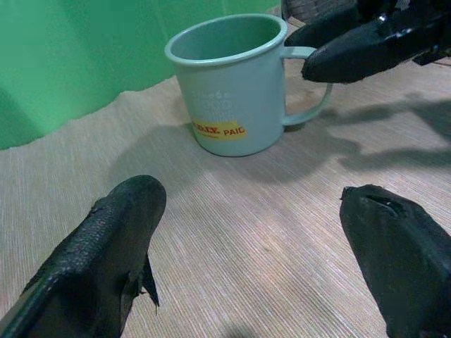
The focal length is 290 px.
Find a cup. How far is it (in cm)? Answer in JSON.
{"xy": [227, 58], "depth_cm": 16.9}
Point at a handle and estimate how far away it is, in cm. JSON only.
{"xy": [289, 52], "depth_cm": 18.5}
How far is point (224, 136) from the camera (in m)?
0.21
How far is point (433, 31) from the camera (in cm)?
14.5
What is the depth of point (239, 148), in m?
0.22
